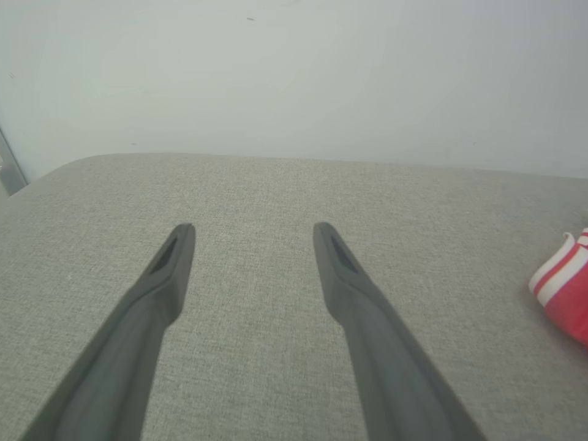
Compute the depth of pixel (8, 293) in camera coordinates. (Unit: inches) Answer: 8.1 inches
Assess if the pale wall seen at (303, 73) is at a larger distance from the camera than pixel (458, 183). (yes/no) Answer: yes
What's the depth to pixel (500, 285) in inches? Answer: 9.0 inches
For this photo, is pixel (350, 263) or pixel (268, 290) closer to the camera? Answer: pixel (350, 263)
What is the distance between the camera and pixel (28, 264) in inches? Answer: 9.0 inches
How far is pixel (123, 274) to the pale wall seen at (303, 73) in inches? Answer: 17.8 inches
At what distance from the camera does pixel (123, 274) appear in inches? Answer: 8.8 inches
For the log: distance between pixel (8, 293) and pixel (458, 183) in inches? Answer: 17.7 inches
